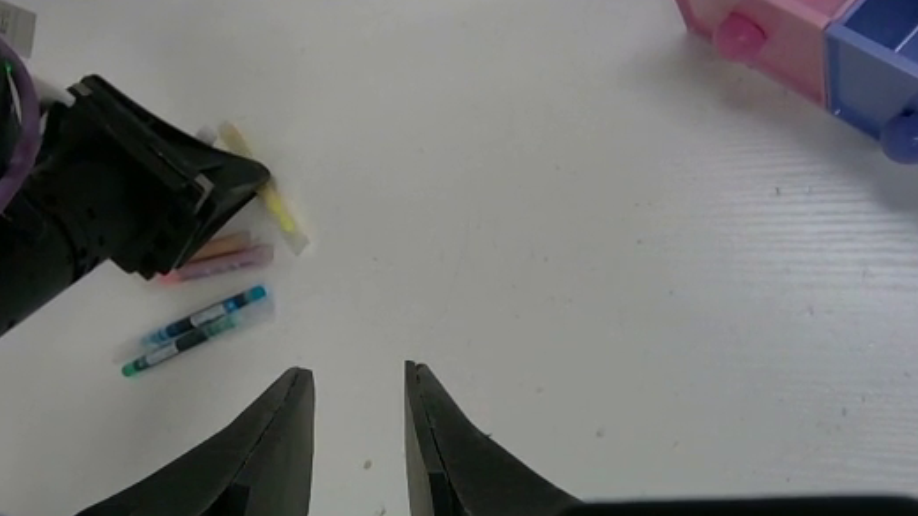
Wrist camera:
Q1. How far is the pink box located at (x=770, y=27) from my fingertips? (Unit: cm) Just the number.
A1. 21.9

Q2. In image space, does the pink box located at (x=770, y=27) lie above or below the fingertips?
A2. above

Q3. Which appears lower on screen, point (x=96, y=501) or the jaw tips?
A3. point (x=96, y=501)

